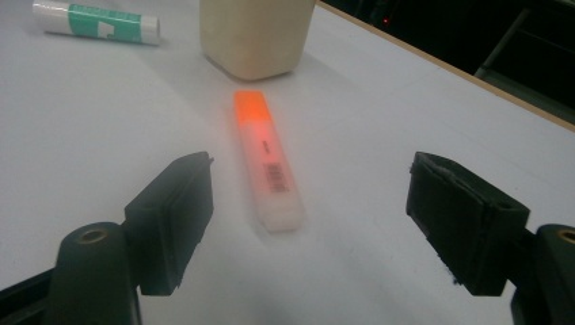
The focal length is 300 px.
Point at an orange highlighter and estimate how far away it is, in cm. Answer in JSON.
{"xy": [267, 159], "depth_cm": 17.9}
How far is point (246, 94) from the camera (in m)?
0.23
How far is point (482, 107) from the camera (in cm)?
34.2
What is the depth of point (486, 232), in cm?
6.8
